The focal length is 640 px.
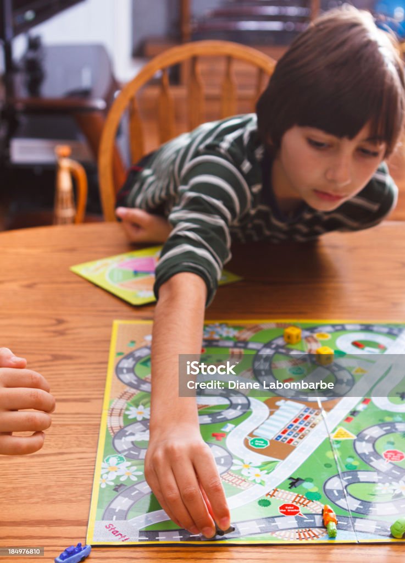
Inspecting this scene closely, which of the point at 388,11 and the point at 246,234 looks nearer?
the point at 246,234

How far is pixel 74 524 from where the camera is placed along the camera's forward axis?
1.62ft

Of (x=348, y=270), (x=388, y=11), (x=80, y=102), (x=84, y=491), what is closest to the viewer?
(x=84, y=491)

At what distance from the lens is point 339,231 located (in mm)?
1065

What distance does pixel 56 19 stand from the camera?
3398mm

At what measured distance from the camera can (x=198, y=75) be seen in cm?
127

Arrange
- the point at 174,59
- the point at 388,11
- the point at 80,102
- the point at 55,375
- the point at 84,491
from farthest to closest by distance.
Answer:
the point at 388,11
the point at 80,102
the point at 174,59
the point at 55,375
the point at 84,491

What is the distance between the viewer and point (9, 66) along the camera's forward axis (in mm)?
2244

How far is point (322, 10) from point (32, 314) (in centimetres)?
343

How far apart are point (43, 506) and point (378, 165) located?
61 centimetres

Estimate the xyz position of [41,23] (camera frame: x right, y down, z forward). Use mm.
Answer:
(-584, -936, 2328)

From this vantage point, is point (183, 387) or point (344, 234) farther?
point (344, 234)

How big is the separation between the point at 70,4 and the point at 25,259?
189 centimetres

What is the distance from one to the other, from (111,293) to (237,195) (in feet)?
0.72

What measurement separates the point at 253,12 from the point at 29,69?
5.60 feet

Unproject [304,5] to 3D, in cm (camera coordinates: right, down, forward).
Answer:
(57, -152, 355)

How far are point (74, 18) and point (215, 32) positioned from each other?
785mm

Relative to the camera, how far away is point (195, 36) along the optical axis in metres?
3.62

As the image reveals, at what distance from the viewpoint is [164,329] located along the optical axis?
2.22ft

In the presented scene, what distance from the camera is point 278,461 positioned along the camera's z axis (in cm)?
56

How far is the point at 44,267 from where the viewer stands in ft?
2.97

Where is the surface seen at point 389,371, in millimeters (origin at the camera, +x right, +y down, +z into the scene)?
(205, 99, 705)

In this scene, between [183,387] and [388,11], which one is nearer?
[183,387]
